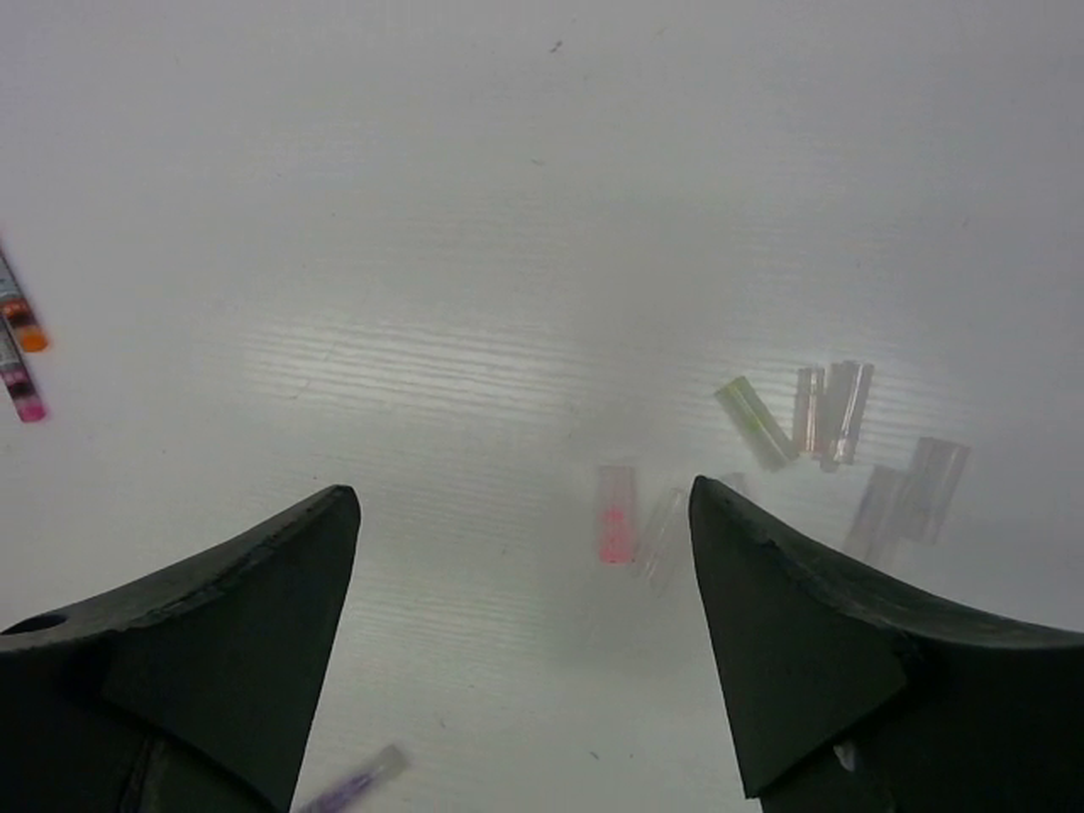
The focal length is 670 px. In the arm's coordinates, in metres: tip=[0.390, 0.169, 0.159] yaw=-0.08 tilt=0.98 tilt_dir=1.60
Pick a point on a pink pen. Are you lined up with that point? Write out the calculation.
Pink pen: pixel (12, 371)
Spot straight below the gripper: (585, 488)
Offset right in the picture ≈ -0.278 m
Offset up in the picture ≈ 0.058 m
Picture right, in the arm's axes = (cos(yaw), sin(yaw)) = (cos(-0.08), sin(-0.08)) = (0.997, -0.080)
Picture up, in the arm's axes = (-sin(yaw), cos(yaw)) = (0.080, 0.997)
Move = offset right × picture right + offset up × picture up = -0.278 × (0.997, -0.080) + 0.058 × (0.080, 0.997) = (-0.273, 0.080) m
Goal = tip + move = (0.390, 0.169) + (-0.273, 0.080) = (0.117, 0.249) m
Length of the move = √((-0.273)² + 0.080²) = 0.284 m
Lined up (within 0.02 m)? 0.284 ≥ 0.02, so no
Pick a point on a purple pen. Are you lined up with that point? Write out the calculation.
Purple pen: pixel (390, 763)
Spot straight below the gripper: (585, 488)
Offset right in the picture ≈ -0.087 m
Offset up in the picture ≈ -0.117 m
Picture right, in the arm's axes = (cos(yaw), sin(yaw)) = (cos(-0.08), sin(-0.08)) = (0.997, -0.080)
Picture up, in the arm's axes = (-sin(yaw), cos(yaw)) = (0.080, 0.997)
Move = offset right × picture right + offset up × picture up = -0.087 × (0.997, -0.080) + (-0.117) × (0.080, 0.997) = (-0.096, -0.110) m
Goal = tip + move = (0.390, 0.169) + (-0.096, -0.110) = (0.294, 0.059) m
Length of the move = √((-0.096)² + (-0.110)²) = 0.146 m
Lined up (within 0.02 m)? 0.146 ≥ 0.02, so no
